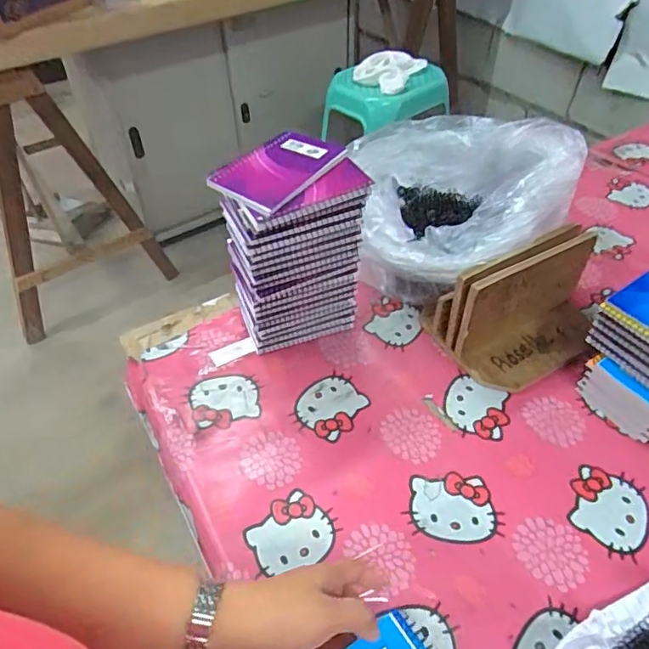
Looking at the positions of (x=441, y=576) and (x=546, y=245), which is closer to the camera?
(x=441, y=576)

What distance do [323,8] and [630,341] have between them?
1455mm

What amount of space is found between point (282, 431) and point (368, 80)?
1.20 metres

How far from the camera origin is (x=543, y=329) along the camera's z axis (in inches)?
26.22

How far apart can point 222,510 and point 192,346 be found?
0.23m

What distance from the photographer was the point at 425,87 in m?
1.49

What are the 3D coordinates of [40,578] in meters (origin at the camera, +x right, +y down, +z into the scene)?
(-0.172, 0.154, 0.323)

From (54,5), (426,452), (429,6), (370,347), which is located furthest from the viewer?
(429,6)

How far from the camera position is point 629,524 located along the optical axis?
1.686 ft

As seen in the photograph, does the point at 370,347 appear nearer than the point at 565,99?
Yes

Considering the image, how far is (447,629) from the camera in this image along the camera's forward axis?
1.501 feet

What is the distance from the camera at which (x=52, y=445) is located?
4.452 feet

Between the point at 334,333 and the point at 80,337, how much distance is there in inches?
49.57

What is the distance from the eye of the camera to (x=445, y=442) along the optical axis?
22.99 inches

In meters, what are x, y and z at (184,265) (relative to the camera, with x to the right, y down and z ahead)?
(-0.498, -0.210, 1.904)

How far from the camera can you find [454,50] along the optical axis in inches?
81.48

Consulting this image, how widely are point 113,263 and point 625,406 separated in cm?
161.0

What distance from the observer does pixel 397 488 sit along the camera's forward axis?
21.54 inches

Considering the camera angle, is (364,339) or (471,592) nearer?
(471,592)

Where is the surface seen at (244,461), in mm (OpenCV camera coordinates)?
(-85, 145, 566)

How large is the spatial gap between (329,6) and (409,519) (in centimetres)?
156.1

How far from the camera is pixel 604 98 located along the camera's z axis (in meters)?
1.77

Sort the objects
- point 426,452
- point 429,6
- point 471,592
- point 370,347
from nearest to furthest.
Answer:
point 471,592 < point 426,452 < point 370,347 < point 429,6
